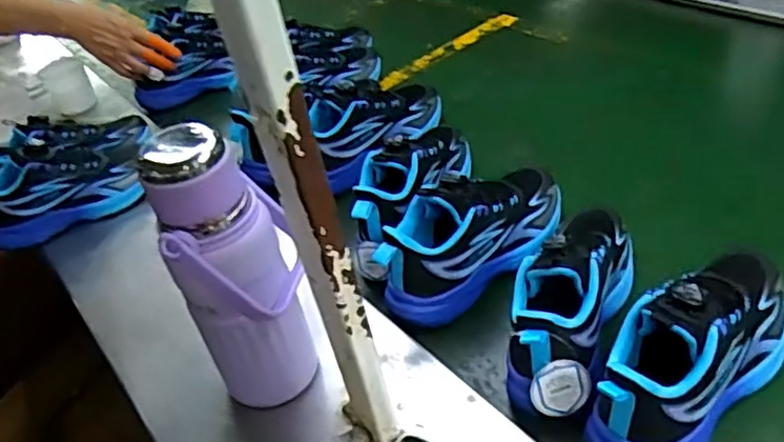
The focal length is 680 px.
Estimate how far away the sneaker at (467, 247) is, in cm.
70.4
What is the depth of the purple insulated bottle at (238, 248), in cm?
55.6
